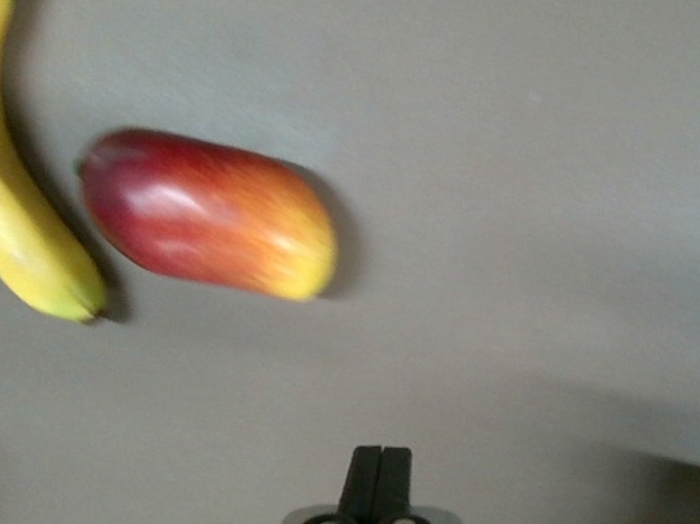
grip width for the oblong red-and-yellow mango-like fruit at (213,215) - 60 mm
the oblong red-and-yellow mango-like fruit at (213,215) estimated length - 115 mm
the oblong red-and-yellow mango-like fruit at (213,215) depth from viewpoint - 252 mm
